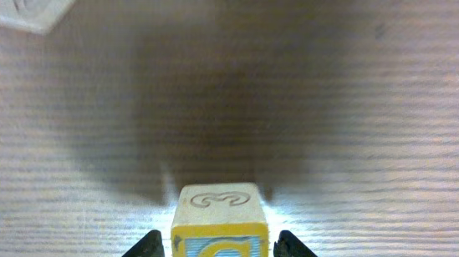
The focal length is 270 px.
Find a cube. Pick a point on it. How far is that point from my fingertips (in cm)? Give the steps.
Where the fingertips would meet: at (214, 246), depth ~ 9.5 cm
Cube: at (219, 236), depth ~ 8.0 cm
Ahead = object depth - fingertip depth = 8.0 - 9.5 = -1.5 cm
Right of the fingertips ~ 0.2 cm
Down from the fingertips ~ -0.8 cm
Distance = sqrt(ahead**2 + right**2 + down**2) = sqrt((-1.5)**2 + 0.2**2 + (-0.8)**2) = 1.7 cm
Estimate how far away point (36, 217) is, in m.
0.112
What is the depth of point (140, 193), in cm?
10.9
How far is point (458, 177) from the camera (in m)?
0.108
